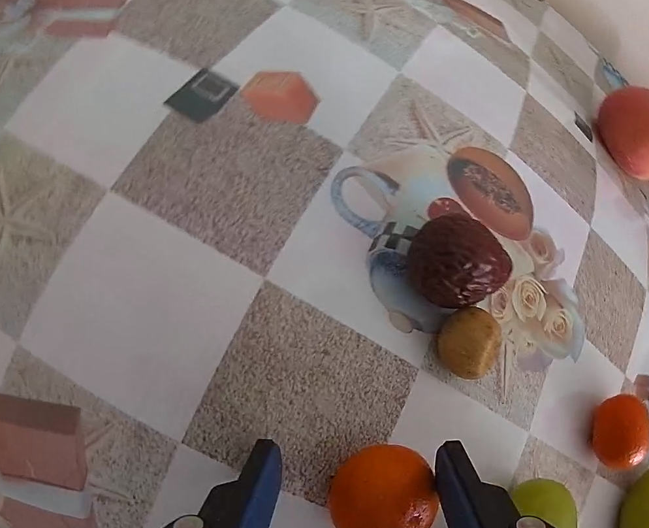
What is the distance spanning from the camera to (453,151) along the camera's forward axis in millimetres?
174

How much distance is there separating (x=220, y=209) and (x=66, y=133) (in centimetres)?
7.2

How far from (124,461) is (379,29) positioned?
0.718ft

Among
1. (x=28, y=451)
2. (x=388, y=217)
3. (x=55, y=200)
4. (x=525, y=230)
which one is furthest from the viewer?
(x=525, y=230)

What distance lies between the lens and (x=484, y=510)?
7.2cm

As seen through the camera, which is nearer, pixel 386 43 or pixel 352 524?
pixel 352 524

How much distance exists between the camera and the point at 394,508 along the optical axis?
0.320 feet

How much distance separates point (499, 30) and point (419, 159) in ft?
0.523

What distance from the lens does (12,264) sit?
0.356 feet

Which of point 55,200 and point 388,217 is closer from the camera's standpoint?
point 55,200

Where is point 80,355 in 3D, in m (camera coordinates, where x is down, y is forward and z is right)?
(0.025, 0.109, -0.078)

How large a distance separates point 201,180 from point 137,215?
25mm

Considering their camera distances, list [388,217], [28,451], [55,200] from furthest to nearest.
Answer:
[388,217], [55,200], [28,451]

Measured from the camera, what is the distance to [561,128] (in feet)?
0.692

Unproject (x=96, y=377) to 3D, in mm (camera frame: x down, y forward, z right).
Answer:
(32, 109, -73)

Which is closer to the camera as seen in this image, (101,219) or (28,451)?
(28,451)

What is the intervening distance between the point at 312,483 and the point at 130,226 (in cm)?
10.6

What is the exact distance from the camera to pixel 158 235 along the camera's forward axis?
0.127 metres

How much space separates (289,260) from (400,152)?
0.225 feet

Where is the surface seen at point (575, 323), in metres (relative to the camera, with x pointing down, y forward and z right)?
(0.025, 0.174, 0.127)

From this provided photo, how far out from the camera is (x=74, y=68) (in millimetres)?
133

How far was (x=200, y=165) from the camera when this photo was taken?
0.454ft

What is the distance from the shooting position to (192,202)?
0.134 m
